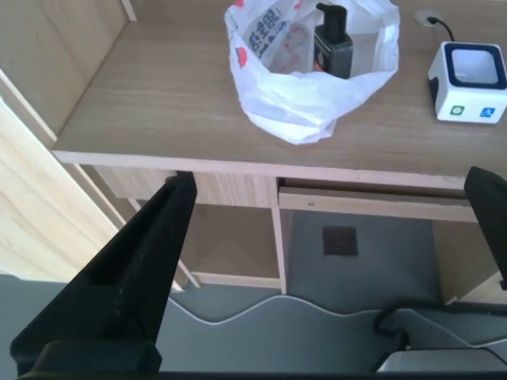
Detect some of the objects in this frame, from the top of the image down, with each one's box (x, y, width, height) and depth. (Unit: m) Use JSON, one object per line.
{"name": "white plastic bag", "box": [225, 0, 175, 145], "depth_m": 0.581}
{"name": "black pump bottle", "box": [314, 3, 39, 76], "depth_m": 0.478}
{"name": "black cable", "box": [371, 302, 40, 71], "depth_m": 1.020}

